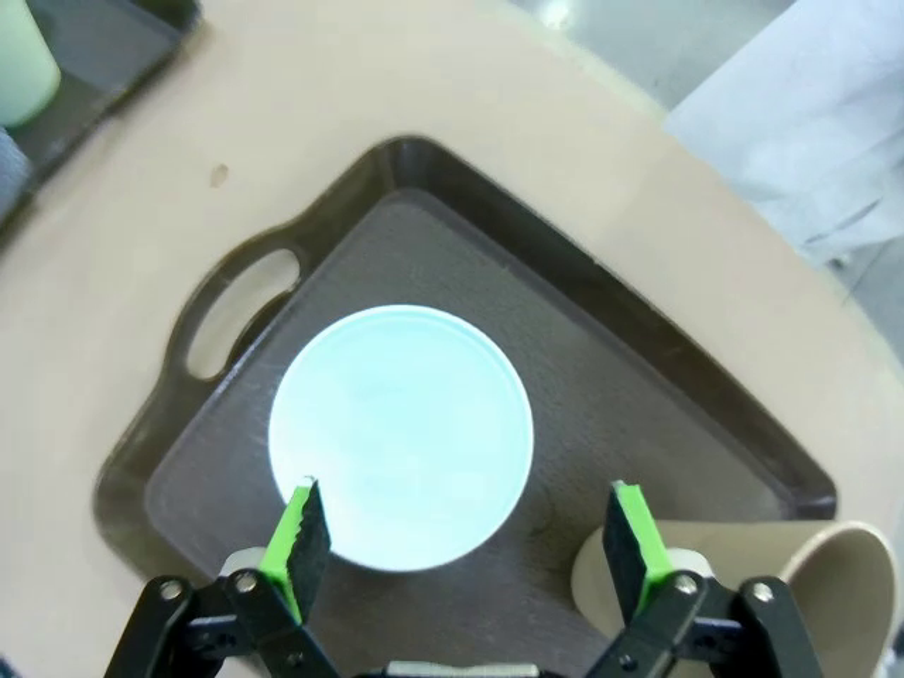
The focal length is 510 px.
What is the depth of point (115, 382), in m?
0.243
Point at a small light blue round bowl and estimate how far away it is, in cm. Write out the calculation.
Position in the image: (403, 437)
Endpoints: (312, 339), (494, 531)
Apparent span = √((494 - 312)² + (531 - 339)²) = 265 px
Actual span ≈ 11.1 cm
Depth = focal length × actual span / apparent span = 510 × 11.1 / 265 = 21.4 cm
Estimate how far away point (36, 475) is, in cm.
22.3
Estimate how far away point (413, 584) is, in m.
0.244
